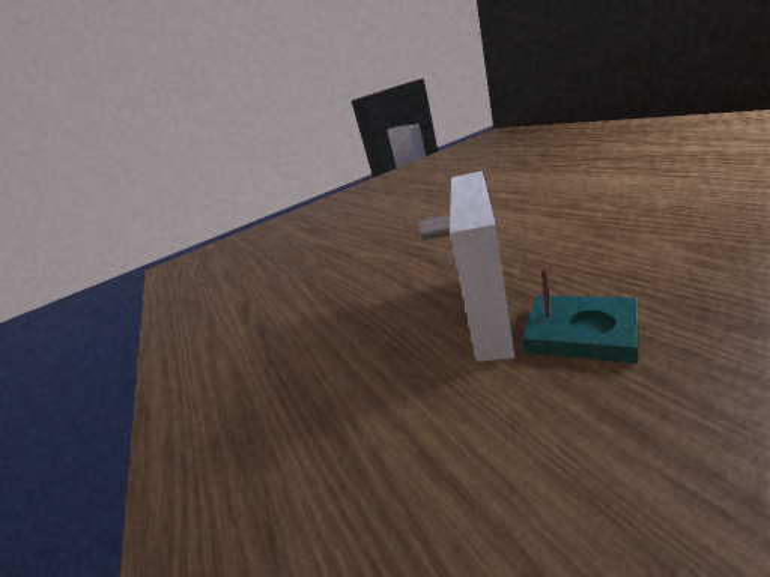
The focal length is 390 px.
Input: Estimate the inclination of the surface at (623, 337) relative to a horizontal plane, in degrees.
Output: 0
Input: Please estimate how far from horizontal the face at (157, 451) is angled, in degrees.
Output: 0
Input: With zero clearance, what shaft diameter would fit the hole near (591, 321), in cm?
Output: 3.5
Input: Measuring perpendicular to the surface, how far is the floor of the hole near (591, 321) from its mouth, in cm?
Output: 0.9
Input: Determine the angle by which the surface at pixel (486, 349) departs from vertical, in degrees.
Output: 0
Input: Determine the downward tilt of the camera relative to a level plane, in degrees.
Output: 27
